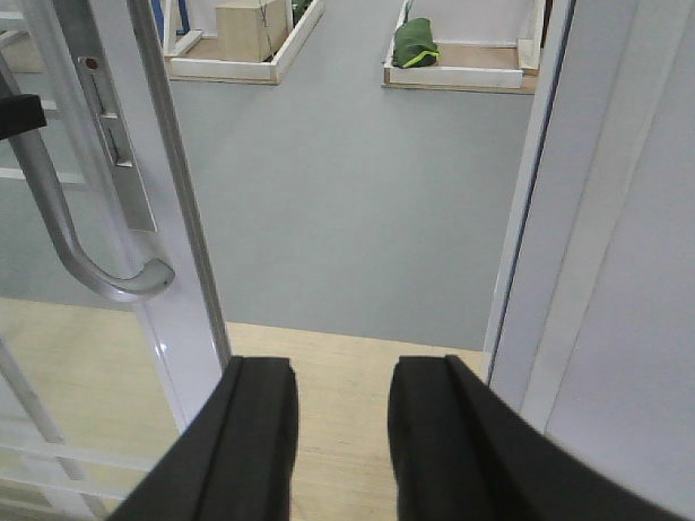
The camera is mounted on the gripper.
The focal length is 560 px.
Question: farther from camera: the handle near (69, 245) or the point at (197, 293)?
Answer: the point at (197, 293)

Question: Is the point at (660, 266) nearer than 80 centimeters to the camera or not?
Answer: yes

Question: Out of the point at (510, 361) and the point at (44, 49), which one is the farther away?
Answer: the point at (510, 361)

